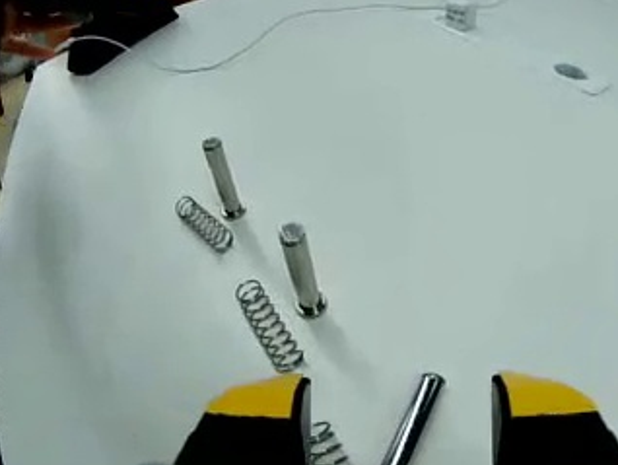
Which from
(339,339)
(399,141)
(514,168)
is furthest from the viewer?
(399,141)

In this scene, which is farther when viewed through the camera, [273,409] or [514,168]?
[514,168]

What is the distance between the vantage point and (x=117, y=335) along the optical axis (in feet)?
0.72

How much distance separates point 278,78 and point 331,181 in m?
0.18

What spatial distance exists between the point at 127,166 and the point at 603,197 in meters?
0.38

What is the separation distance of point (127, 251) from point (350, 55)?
0.32 meters

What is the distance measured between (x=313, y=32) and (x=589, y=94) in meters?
0.35

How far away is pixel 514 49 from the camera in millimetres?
408

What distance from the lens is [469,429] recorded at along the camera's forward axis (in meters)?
0.16

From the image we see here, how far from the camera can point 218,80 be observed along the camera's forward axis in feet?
1.40

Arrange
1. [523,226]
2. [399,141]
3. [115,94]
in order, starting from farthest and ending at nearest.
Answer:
[115,94], [399,141], [523,226]

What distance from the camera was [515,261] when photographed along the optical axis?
0.694 ft

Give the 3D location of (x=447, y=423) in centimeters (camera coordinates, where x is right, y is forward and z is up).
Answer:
(5.6, 16.0, -8.6)

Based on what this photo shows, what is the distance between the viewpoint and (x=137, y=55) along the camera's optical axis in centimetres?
54.9

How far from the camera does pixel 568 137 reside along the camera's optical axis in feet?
0.93

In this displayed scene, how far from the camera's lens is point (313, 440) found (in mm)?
165

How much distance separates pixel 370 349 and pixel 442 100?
9.70 inches

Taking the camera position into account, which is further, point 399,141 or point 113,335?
point 399,141

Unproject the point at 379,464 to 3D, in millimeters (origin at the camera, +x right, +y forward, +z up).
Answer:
(24, 154, -100)

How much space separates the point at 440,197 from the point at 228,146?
0.18m

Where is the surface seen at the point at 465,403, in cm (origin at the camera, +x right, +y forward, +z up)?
(6.6, 16.5, -8.0)

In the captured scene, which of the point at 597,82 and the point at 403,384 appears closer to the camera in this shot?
the point at 403,384

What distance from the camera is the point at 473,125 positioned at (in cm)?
30.7
